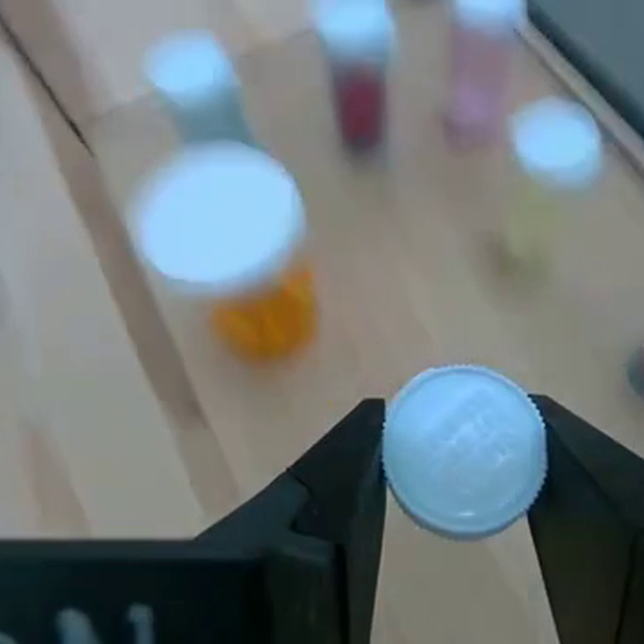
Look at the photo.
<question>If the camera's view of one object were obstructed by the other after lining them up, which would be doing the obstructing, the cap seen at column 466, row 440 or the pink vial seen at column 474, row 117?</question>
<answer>The cap.</answer>
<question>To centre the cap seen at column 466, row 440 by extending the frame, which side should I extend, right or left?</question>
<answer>Right.</answer>
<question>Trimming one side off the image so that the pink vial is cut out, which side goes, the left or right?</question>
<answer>Right.</answer>
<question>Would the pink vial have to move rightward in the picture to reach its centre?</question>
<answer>No.</answer>
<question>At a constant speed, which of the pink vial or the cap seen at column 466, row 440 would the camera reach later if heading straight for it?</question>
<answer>The pink vial.</answer>
